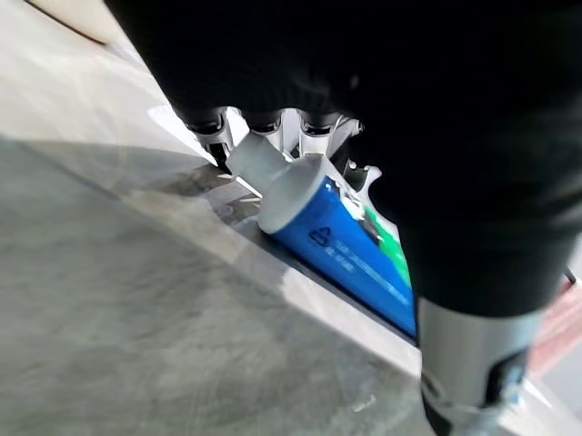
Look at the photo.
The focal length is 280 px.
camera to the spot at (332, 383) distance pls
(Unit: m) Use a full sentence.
From where the picture was taken, the spot at (332, 383) is about 0.116 meters away.
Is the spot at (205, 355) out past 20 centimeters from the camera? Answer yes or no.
no
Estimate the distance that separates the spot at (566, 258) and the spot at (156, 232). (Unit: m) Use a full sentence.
The distance separating the spot at (566, 258) and the spot at (156, 232) is roughly 0.102 meters.
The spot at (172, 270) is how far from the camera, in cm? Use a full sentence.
The depth of the spot at (172, 270) is 8.4 centimeters.
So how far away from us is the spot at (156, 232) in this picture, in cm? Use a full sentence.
The range from the camera to the spot at (156, 232) is 8.3 centimeters.
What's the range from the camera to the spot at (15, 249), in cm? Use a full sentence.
Along the camera's viewing axis, the spot at (15, 249) is 6.4 centimeters out.
